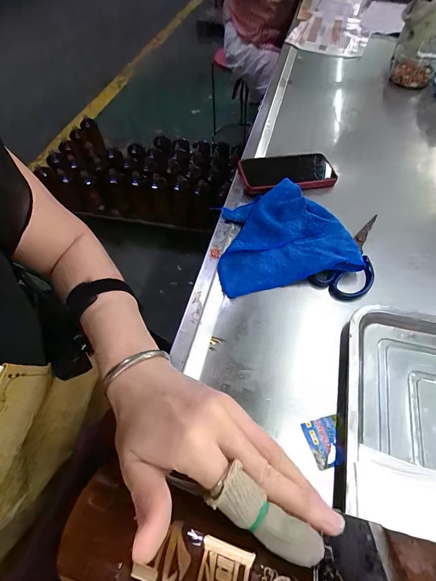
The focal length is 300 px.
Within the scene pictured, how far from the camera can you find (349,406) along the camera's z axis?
0.33 m

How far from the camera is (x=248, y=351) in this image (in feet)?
1.20

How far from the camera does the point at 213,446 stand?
0.18 metres

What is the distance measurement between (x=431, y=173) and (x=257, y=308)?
3.176 feet

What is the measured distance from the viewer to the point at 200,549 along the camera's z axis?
17.3 cm

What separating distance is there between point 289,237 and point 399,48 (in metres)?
0.76

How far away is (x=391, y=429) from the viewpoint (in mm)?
318

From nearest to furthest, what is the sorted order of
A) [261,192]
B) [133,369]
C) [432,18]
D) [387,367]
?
[133,369]
[387,367]
[261,192]
[432,18]

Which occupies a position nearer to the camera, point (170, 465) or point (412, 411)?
point (170, 465)

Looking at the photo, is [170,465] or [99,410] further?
[99,410]

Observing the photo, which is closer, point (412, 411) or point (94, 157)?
point (412, 411)

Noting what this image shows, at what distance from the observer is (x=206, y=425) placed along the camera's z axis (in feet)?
0.60

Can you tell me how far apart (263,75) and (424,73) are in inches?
23.42

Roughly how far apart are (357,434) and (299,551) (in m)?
0.18

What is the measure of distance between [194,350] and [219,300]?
0.08 m

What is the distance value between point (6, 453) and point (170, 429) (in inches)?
4.97

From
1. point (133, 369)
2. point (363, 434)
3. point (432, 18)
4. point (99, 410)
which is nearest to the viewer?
point (133, 369)

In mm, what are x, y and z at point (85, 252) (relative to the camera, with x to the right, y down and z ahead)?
(-144, -41, 325)

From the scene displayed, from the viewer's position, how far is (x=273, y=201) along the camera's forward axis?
0.48 metres

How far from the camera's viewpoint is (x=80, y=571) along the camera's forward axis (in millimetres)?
198

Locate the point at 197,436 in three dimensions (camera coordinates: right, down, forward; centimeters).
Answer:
(-1.2, 8.5, 17.5)

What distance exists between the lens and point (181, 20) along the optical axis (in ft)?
6.58

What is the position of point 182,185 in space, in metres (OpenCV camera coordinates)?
(-0.138, -0.412, 1.169)
